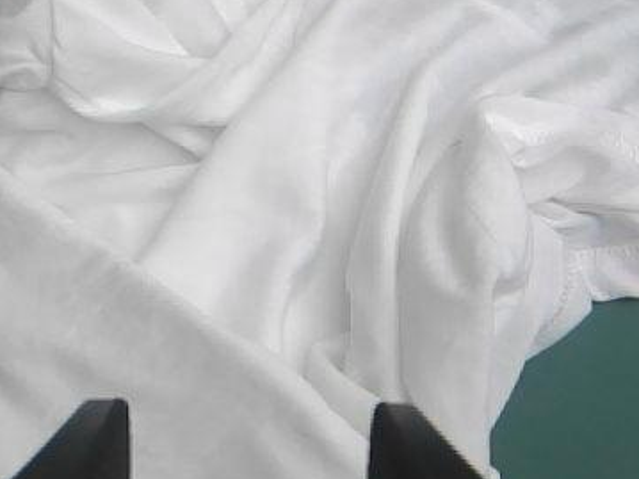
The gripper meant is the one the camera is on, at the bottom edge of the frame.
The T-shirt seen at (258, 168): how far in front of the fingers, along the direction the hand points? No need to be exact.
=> 20cm
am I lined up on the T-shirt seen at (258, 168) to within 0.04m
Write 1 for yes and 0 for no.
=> 1
